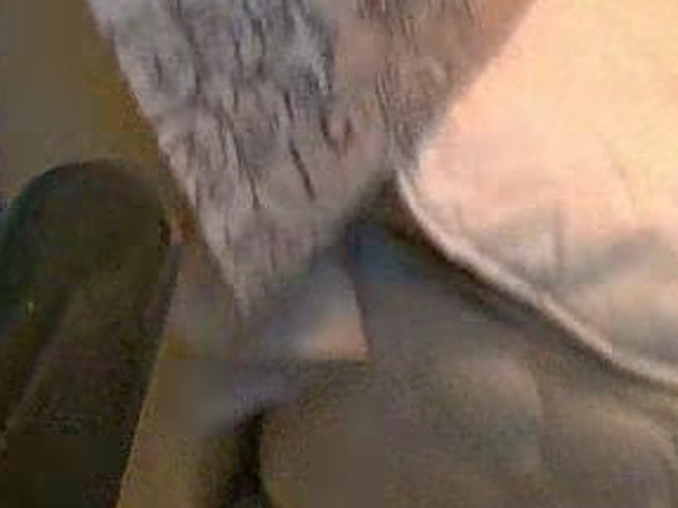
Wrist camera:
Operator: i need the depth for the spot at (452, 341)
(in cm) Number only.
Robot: 50.0
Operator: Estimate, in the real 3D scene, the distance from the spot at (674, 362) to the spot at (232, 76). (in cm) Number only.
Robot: 25.6
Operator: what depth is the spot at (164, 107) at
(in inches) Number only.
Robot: 13.6
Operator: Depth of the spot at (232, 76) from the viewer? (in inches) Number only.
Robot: 13.9
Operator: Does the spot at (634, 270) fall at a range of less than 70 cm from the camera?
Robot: Yep.
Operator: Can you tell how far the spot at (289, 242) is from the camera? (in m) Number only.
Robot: 0.391
